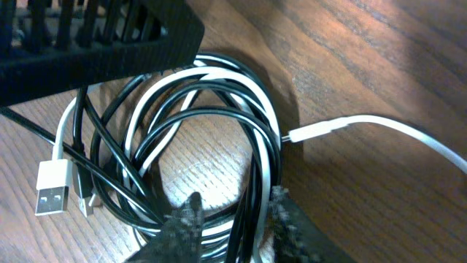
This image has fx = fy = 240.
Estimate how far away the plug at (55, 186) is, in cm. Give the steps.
Actual size ≈ 2.7 cm
Edge pixels: (54, 213), (57, 160)
Apparent size = √((57 − 54)² + (213 − 160)²) = 53 px
Distance = focal length × actual size ÷ apparent size = 240 × 2.7 ÷ 53 = 12.2 cm
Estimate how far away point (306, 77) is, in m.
0.115
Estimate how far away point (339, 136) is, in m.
0.108
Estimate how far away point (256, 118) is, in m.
0.105
